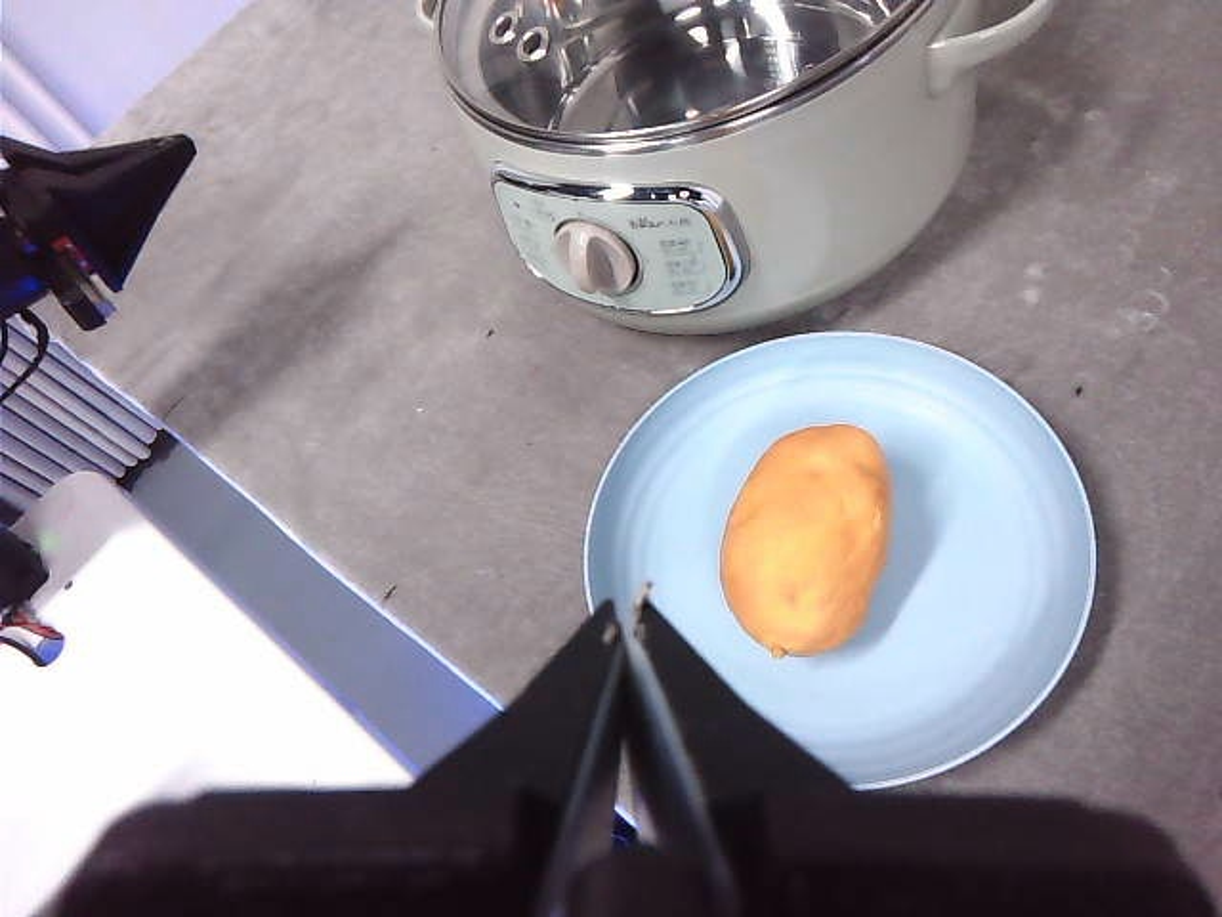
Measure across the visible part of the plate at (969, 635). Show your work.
Real span: about 19.9 cm
Edge pixels: (661, 401), (1060, 674)
Span in pixels = sqrt((1060 - 661)^2 + (674 - 401)^2) = 483 px
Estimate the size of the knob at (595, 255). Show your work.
Real span: about 3.9 cm
Edge pixels: (572, 219), (621, 293)
Span in pixels = sqrt((621 - 572)^2 + (293 - 219)^2) = 89 px
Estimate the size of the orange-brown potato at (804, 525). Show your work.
Real span: about 8.6 cm
Edge pixels: (804, 430), (804, 654)
Span in pixels = 654 - 430 = 224 px
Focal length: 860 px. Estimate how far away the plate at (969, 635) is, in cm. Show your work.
Depth = focal length * real span / span in pixels = 860 * 19.9 / 483 = 35.4 cm
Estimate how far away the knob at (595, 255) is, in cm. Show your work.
Depth = focal length * real span / span in pixels = 860 * 3.9 / 89 = 37.7 cm
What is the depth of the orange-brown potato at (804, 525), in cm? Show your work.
Depth = focal length * real span / span in pixels = 860 * 8.6 / 224 = 33.0 cm
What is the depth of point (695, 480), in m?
0.401
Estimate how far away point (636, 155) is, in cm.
33.4
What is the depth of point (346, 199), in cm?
59.3
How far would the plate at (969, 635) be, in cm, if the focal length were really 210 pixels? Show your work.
Depth = focal length * real span / span in pixels = 210 * 19.9 / 483 = 8.7 cm
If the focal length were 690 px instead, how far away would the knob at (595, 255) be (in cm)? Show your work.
Depth = focal length * real span / span in pixels = 690 * 3.9 / 89 = 30.2 cm
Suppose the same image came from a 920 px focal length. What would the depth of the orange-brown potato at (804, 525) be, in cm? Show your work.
Depth = focal length * real span / span in pixels = 920 * 8.6 / 224 = 35.3 cm
